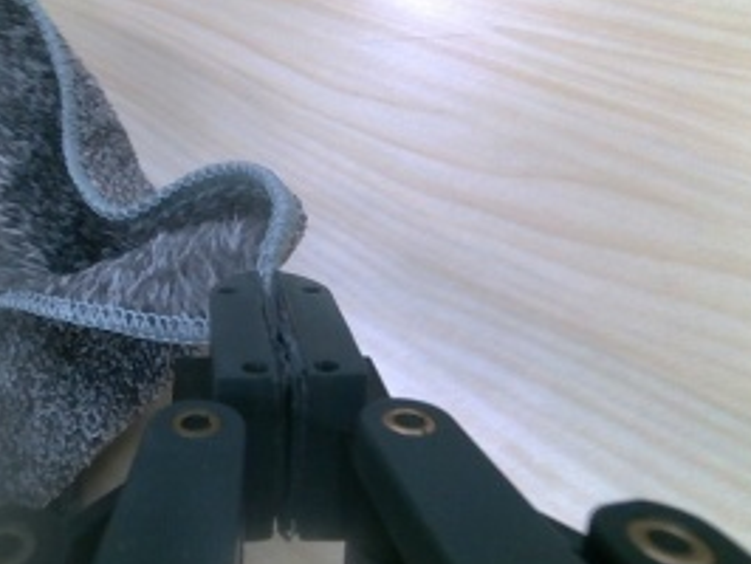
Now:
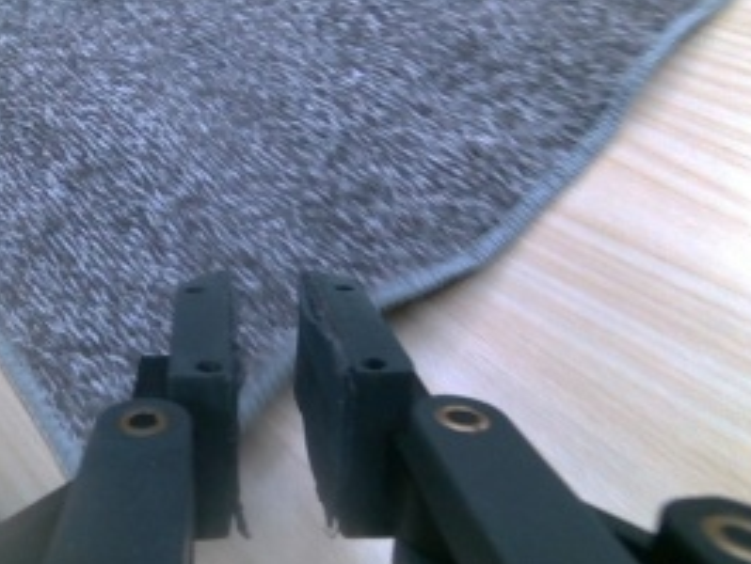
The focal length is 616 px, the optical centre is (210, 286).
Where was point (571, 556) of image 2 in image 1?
on the gripper
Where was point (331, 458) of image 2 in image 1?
on the gripper
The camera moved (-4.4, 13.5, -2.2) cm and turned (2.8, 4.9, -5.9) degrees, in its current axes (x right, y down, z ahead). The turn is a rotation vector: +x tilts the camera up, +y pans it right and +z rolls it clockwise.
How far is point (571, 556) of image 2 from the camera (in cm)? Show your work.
Match in image 1: it moves with the camera, so can't triangulate
Estimated depth: about 5.0 cm
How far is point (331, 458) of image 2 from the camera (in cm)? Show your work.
Match in image 1: it moves with the camera, so can't triangulate
Estimated depth: about 8.2 cm
